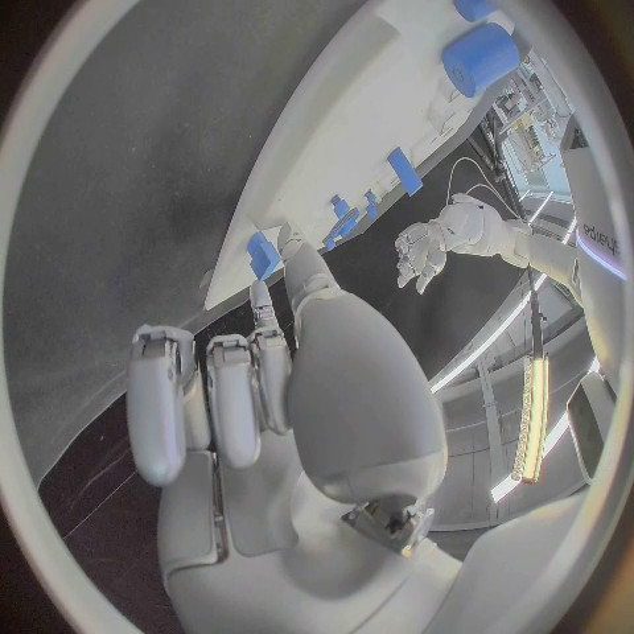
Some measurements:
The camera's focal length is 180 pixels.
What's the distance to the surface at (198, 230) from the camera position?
approx. 8.4 cm
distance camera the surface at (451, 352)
approx. 111.9 cm
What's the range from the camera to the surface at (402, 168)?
approx. 12.8 cm
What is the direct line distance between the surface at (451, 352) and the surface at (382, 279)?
approx. 74.2 cm
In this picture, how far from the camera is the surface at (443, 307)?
approx. 105.9 cm
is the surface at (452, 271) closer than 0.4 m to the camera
no
